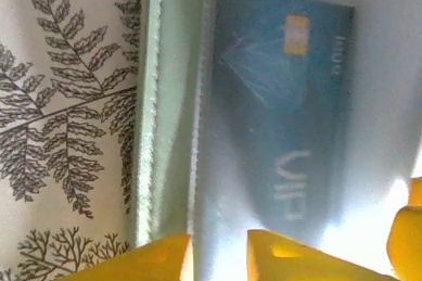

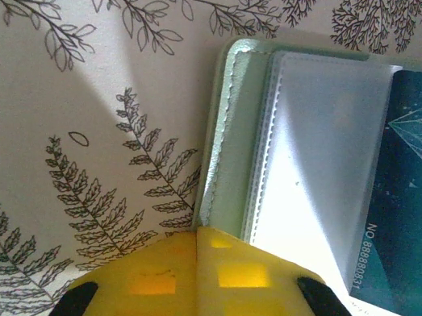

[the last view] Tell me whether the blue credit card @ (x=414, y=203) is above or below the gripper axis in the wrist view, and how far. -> 4 mm up
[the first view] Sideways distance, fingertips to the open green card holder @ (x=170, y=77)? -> 13 mm to the left
